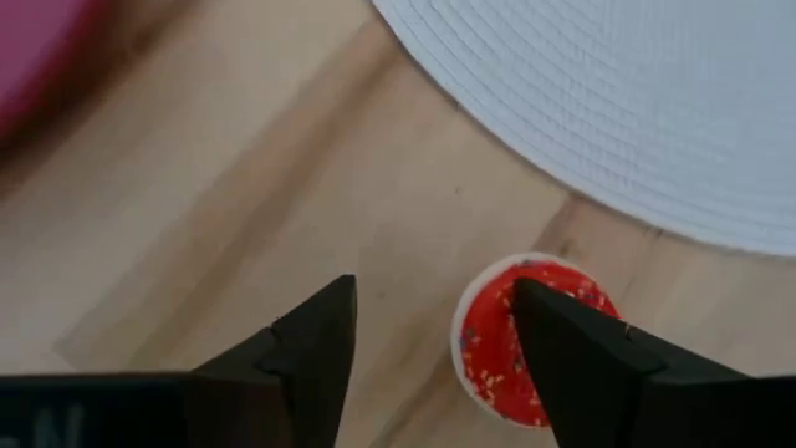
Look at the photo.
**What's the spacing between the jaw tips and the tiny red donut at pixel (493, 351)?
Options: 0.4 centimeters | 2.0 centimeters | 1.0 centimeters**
2.0 centimeters

